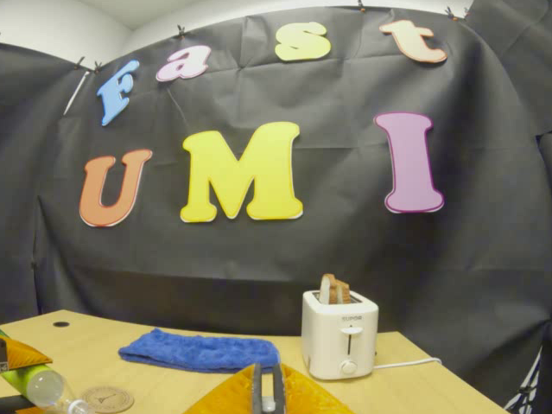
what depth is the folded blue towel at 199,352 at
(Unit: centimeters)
50.7 centimeters from the camera.
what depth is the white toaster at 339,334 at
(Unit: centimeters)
40.7 centimeters from the camera.
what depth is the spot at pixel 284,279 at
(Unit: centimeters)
66.2 centimeters from the camera.
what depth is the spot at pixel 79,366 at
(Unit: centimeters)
36.8 centimeters from the camera.
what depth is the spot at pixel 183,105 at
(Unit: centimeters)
87.0 centimeters from the camera.
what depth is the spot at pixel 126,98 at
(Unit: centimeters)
95.9 centimeters from the camera.
